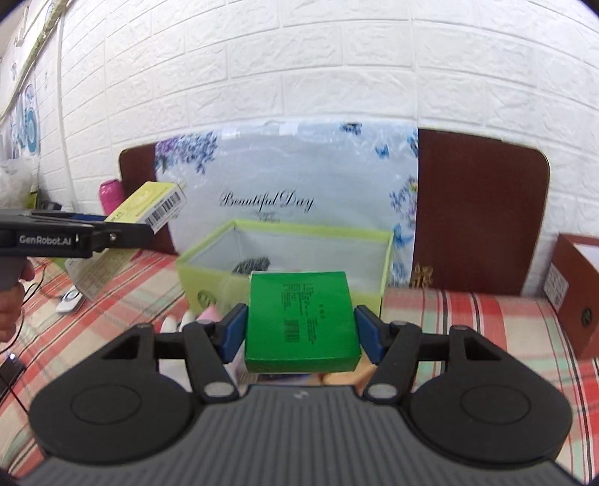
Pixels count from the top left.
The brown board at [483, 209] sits 0.33 m from the camera.
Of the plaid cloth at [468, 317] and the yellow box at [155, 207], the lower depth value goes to the yellow box.
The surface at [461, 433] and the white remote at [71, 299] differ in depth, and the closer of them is the surface at [461, 433].
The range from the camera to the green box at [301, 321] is 0.13 m.
